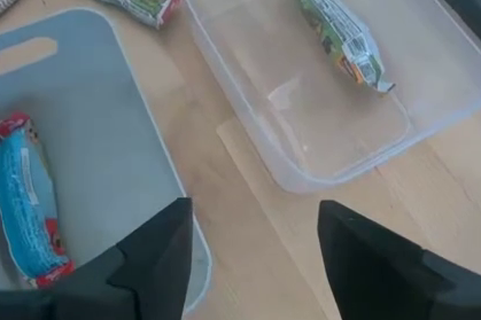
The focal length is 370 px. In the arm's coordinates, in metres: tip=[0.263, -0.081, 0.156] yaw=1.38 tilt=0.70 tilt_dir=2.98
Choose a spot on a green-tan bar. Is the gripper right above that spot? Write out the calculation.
Green-tan bar: at (335, 21)
Spot straight below the gripper: (241, 265)
Gap right in the picture ≈ 0.075 m
Gap up in the picture ≈ 0.182 m
Picture right, in the arm's axes = (cos(yaw), sin(yaw)) = (cos(1.38), sin(1.38)) = (0.190, 0.982)
Picture up, in the arm's axes = (-sin(yaw), cos(yaw)) = (-0.982, 0.190)
Move = gap right × picture right + gap up × picture up = 0.075 × (0.190, 0.982) + 0.182 × (-0.982, 0.190) = (-0.164, 0.108) m
Goal = tip + move = (0.263, -0.081) + (-0.164, 0.108) = (0.099, 0.027) m
Length of the move = √((-0.164)² + 0.108²) = 0.196 m
Lined up (within 0.02 m)? 0.196 ≥ 0.02, so no
